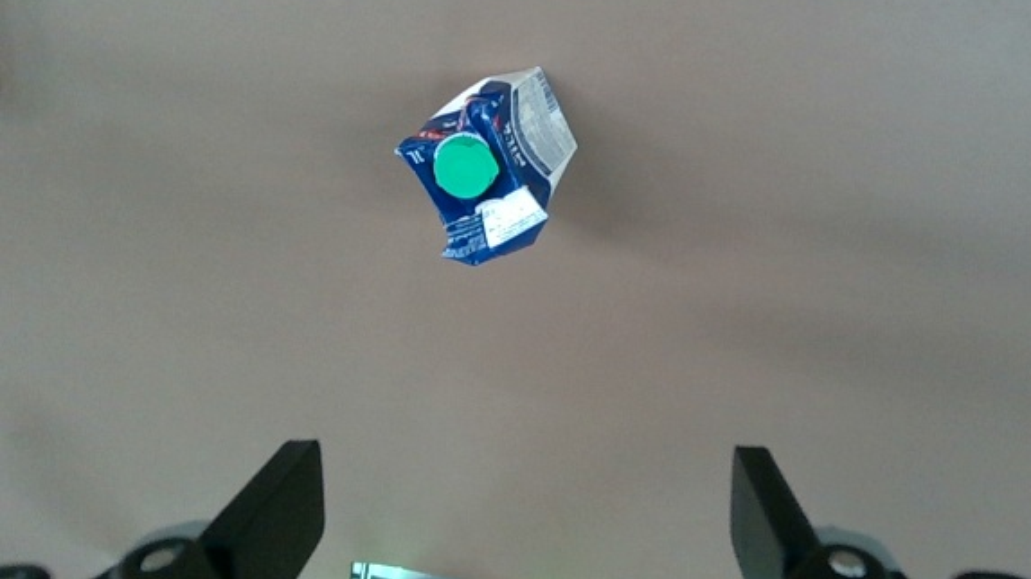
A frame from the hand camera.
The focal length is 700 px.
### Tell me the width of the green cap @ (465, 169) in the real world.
3.3 centimetres

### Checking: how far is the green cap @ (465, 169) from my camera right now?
36.1 centimetres

